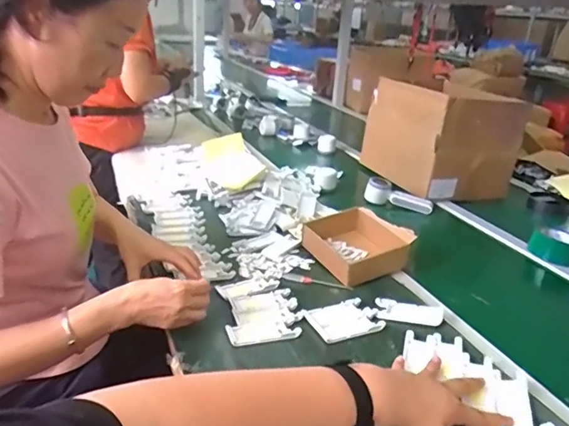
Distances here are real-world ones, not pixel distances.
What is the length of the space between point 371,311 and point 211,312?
0.820 feet

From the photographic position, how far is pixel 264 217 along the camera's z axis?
105.5 cm

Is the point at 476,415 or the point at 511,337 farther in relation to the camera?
the point at 511,337

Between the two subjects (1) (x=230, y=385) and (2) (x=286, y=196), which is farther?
(2) (x=286, y=196)

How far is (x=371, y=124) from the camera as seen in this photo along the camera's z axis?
1.418 metres

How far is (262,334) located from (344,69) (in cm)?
182.6

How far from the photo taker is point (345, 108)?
7.477 ft

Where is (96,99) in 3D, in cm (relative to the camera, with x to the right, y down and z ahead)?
(-50.5, -30.5, 131.8)

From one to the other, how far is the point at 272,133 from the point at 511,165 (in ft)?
2.636

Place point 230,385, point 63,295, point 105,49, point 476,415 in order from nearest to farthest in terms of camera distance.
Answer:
1. point 230,385
2. point 476,415
3. point 105,49
4. point 63,295

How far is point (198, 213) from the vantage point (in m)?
1.083

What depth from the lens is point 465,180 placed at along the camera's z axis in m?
1.289

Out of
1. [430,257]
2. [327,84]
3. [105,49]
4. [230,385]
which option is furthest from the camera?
[327,84]

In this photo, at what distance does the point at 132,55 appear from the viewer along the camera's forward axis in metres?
1.258

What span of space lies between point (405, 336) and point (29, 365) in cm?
50.2

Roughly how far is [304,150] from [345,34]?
0.831 metres

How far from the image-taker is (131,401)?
1.201 ft

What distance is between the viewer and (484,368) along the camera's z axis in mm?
657

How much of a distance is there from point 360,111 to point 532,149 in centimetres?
84.6

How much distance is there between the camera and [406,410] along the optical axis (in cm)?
48.9

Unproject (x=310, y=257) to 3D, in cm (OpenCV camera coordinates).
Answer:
(5.1, 8.6, 95.6)

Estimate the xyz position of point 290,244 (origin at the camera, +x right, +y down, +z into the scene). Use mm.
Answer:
(12, 63, 975)

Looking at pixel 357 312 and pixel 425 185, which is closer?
pixel 357 312
